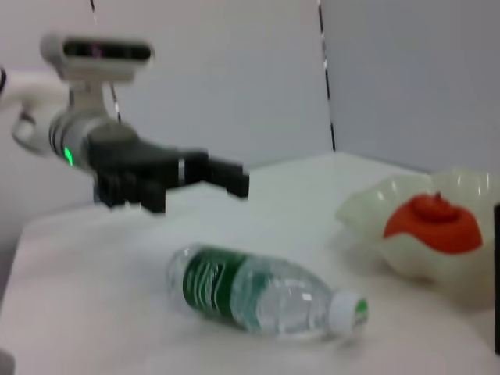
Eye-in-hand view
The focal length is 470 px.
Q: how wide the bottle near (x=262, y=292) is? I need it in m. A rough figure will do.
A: Looks like 0.06 m.
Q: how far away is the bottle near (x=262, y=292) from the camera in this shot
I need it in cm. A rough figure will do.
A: Approximately 36 cm.
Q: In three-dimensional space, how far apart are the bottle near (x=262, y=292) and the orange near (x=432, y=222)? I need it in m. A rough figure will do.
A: 0.18 m
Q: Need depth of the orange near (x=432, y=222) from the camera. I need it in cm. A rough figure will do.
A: The depth is 43 cm.
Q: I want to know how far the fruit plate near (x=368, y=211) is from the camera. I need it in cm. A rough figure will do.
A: Estimated at 51 cm.
